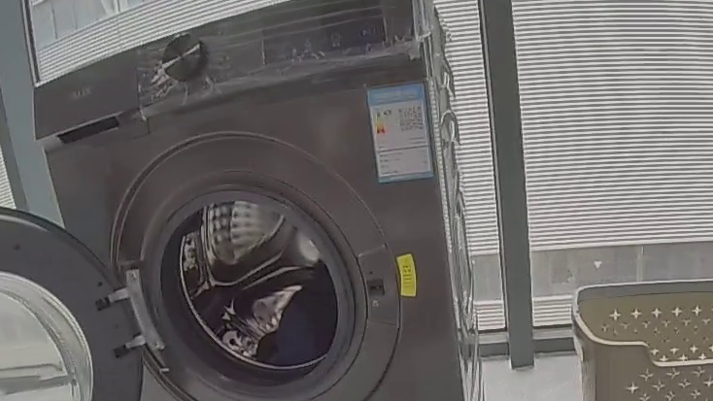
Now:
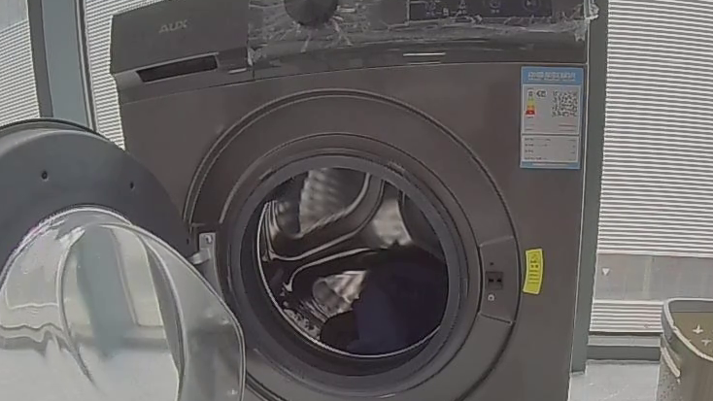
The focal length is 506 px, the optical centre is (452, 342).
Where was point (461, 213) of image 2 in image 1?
[337, 229]
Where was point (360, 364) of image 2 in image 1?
[281, 375]
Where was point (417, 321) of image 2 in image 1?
[326, 332]
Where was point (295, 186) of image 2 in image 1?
[196, 222]
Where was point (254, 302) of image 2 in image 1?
[181, 328]
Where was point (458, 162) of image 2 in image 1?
[327, 185]
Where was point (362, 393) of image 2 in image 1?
out of view
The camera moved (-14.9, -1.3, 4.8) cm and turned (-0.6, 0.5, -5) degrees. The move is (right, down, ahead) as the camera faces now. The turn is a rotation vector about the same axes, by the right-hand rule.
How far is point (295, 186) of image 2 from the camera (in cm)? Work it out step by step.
In image 1: (196, 222)
Lens distortion: too large to triangulate
Depth by eye ≈ 59.3 cm
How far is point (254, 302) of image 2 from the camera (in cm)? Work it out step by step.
In image 1: (181, 328)
Lens distortion: too large to triangulate
Depth by eye ≈ 66.6 cm
